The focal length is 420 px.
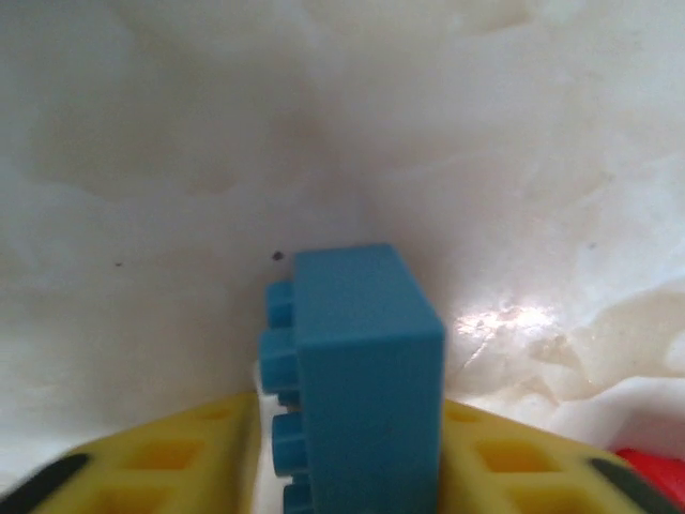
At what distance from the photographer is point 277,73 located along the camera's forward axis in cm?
6.8

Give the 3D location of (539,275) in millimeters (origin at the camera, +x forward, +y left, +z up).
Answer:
(88, -43, -3)

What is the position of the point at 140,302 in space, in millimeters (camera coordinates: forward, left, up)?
(81, 37, -8)

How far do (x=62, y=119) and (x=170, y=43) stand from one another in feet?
0.07

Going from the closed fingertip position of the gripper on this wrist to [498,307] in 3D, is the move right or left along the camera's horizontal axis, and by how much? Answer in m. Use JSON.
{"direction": "right", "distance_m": 0.034}

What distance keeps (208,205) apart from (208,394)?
1.64 inches

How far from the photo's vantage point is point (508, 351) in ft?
0.31

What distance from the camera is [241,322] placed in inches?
3.33

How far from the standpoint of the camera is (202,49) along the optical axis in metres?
0.07

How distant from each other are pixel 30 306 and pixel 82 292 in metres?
0.01

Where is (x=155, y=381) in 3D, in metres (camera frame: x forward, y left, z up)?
(0.088, 0.038, -0.025)

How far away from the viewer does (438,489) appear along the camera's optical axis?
2.80 inches

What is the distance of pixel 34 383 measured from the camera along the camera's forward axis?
8.5 centimetres

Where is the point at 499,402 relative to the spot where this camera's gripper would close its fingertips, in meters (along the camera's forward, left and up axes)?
(0.005, -0.038, 0.001)

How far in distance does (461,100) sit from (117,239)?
0.217ft

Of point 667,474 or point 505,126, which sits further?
point 667,474

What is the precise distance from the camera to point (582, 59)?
0.07m

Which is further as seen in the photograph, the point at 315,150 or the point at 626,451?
the point at 626,451

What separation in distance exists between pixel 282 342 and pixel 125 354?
0.134 ft

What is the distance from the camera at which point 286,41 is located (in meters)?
0.07

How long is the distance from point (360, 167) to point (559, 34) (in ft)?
0.13

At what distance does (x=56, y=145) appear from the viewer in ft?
0.23

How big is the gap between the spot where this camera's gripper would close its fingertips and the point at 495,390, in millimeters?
37

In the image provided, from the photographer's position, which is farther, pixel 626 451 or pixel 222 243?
pixel 626 451
